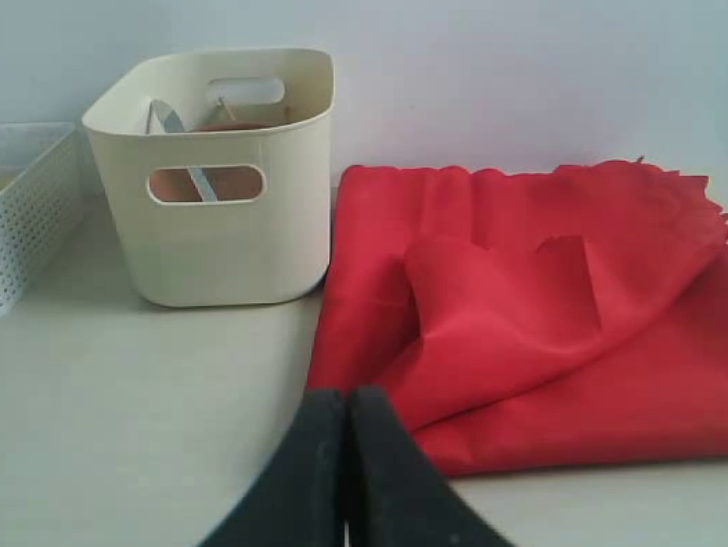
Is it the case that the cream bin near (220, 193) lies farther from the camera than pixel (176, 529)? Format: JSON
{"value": true}

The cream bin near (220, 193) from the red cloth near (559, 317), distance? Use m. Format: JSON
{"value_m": 0.254}

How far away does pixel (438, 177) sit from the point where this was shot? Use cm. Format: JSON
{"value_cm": 67.4}

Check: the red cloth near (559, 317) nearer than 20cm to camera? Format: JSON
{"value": false}

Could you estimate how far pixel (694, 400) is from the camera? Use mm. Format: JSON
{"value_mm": 390}

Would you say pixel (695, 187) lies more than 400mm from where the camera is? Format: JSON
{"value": true}

